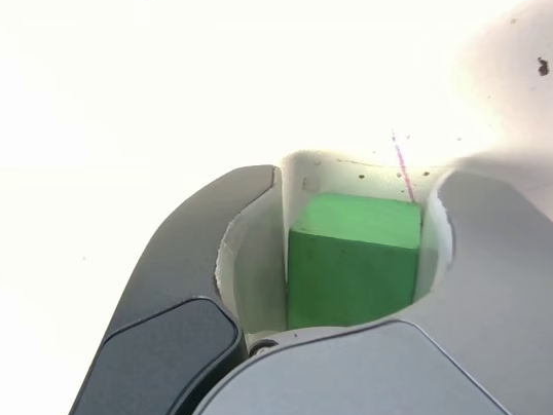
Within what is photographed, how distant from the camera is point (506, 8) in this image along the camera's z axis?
0.367 feet

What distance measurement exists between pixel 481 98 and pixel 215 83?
0.090 meters

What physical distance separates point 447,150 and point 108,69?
13.1 cm

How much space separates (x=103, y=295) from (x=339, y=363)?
18.1 cm

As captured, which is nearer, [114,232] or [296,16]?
[296,16]

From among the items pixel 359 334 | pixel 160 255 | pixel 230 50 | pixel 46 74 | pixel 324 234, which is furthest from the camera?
pixel 46 74

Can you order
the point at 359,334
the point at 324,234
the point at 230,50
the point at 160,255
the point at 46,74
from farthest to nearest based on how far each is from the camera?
the point at 46,74 → the point at 230,50 → the point at 324,234 → the point at 160,255 → the point at 359,334

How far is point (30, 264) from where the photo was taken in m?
0.217

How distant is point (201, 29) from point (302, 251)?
0.086 m

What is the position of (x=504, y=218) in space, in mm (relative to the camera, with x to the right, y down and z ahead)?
(46, 2, 80)

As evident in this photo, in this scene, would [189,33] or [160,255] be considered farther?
[189,33]

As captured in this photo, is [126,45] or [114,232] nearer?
[126,45]

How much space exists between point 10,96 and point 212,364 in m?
0.177

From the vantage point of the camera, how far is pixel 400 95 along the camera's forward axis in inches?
5.06

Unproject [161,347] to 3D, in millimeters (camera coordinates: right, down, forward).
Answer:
(-19, 23, 66)

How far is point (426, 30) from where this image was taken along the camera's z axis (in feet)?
0.394

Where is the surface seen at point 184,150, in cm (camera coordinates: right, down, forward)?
(-3.7, -2.3, 16.1)

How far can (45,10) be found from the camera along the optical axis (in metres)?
0.159

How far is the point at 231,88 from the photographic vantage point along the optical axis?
14.5 centimetres

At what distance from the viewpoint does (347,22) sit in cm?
12.6

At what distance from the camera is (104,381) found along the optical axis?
6.2cm

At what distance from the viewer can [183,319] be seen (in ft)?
0.230

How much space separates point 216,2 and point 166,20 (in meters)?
0.021
